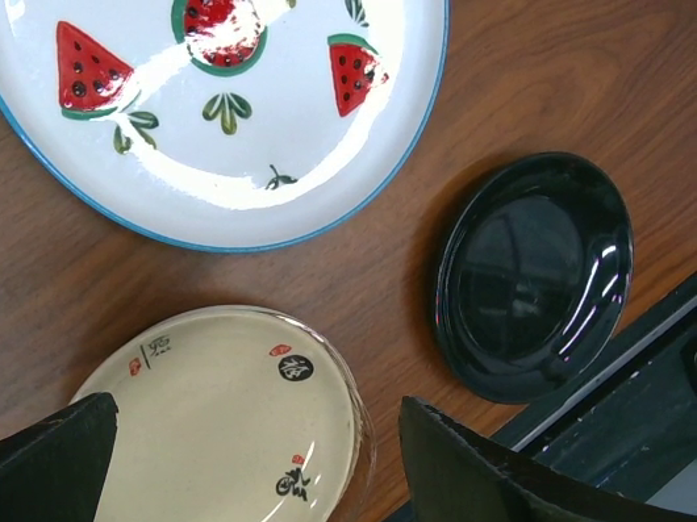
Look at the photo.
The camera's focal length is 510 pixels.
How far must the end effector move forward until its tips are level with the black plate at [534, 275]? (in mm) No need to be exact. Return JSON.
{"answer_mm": 149}

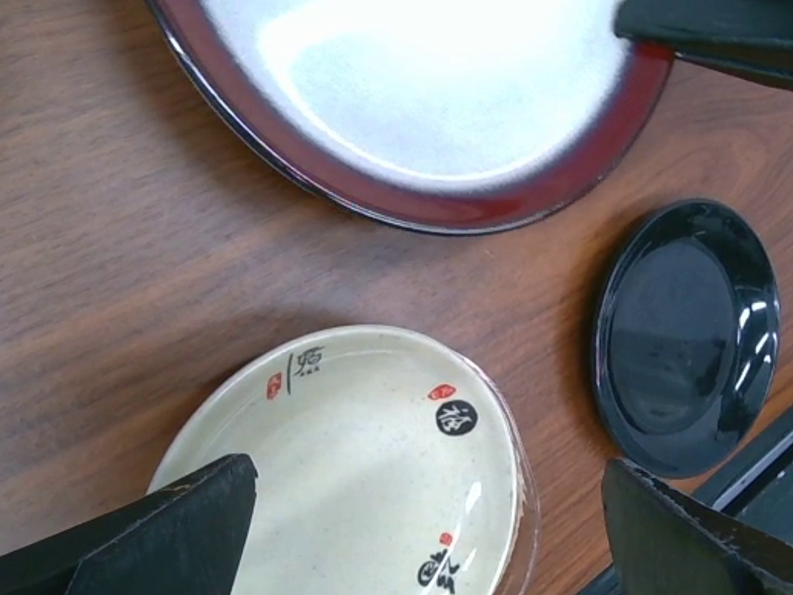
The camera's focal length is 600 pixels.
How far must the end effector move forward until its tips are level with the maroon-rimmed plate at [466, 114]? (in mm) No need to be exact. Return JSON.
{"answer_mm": 141}

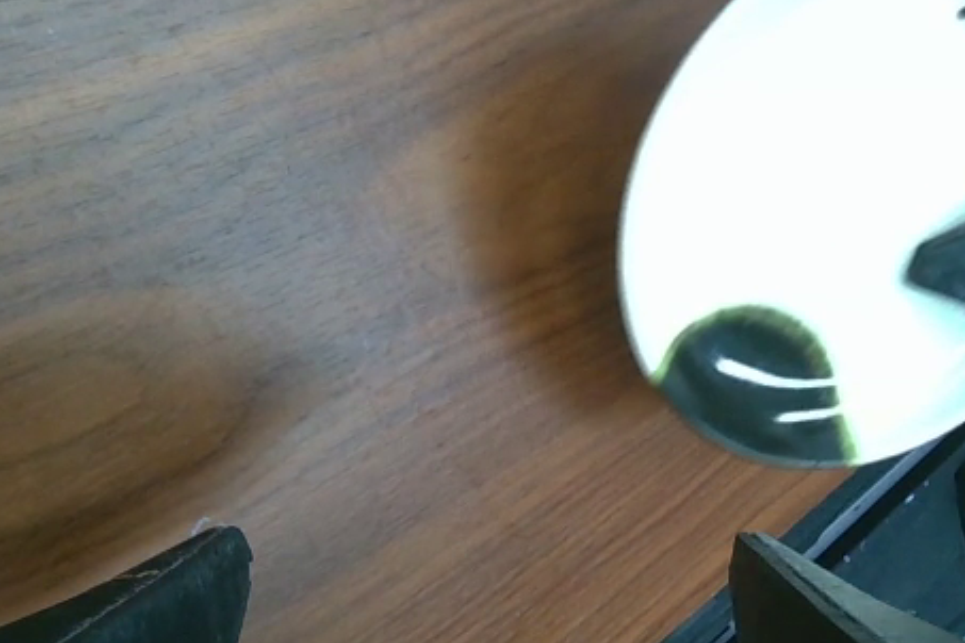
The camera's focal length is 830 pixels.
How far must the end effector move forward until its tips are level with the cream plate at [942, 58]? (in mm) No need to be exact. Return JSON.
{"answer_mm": 129}

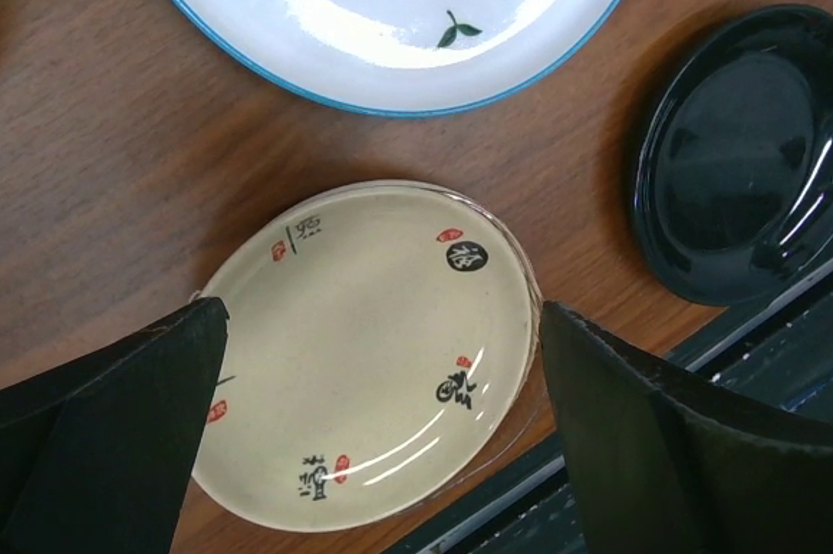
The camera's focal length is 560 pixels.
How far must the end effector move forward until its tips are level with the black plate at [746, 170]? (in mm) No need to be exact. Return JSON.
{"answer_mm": 130}

